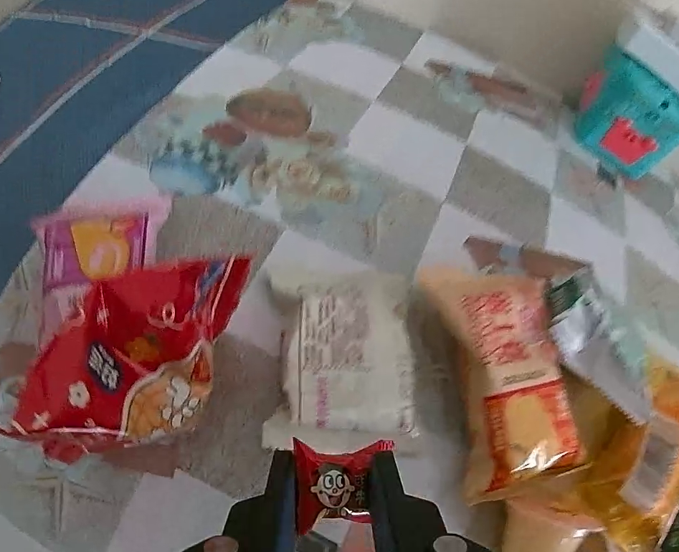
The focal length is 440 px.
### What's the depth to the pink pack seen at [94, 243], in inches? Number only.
6.2

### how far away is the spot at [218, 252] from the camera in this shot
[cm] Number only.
20.3

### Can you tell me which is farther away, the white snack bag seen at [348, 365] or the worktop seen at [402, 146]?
worktop

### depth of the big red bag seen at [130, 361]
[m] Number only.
0.117

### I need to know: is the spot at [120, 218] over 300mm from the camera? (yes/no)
No.

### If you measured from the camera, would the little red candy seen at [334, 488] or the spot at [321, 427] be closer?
little red candy seen at [334, 488]

